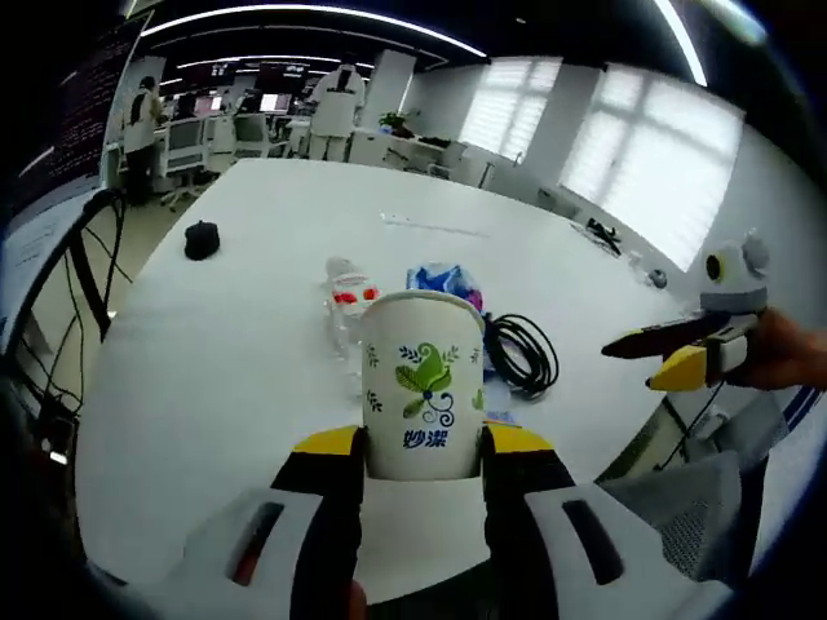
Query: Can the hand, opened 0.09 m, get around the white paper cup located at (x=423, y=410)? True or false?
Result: true
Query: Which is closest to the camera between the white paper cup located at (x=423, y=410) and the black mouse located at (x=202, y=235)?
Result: the white paper cup
